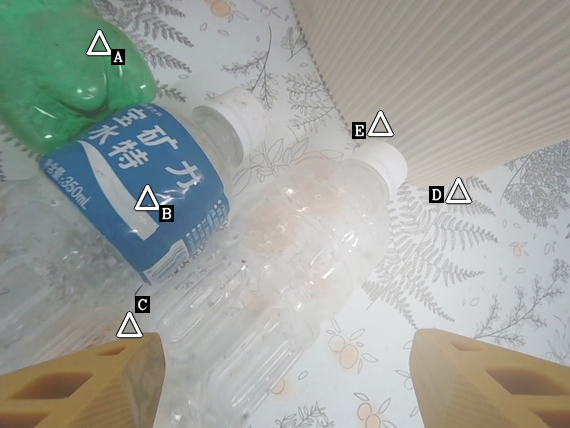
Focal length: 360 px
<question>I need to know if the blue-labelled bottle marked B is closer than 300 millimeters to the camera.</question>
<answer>Yes.</answer>
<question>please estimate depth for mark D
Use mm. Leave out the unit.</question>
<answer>256</answer>
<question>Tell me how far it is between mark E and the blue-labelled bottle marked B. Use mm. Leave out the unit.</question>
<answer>141</answer>
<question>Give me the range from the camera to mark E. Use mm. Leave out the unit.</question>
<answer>207</answer>
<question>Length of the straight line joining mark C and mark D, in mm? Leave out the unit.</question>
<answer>227</answer>
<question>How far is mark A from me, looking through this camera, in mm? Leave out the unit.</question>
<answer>139</answer>
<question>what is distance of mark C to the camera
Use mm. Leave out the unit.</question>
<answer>165</answer>
